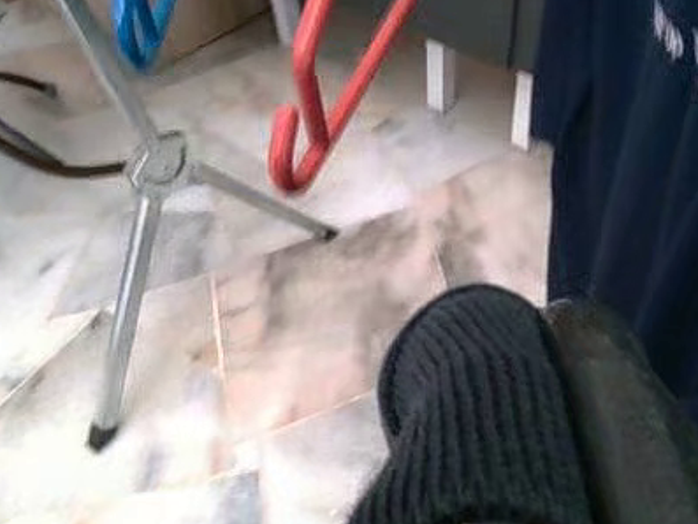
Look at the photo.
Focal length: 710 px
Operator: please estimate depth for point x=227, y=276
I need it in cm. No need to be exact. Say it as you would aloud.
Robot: one hundred fourteen centimetres
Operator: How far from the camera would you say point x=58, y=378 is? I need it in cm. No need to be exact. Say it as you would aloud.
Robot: one hundred three centimetres
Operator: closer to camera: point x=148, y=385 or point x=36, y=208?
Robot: point x=148, y=385
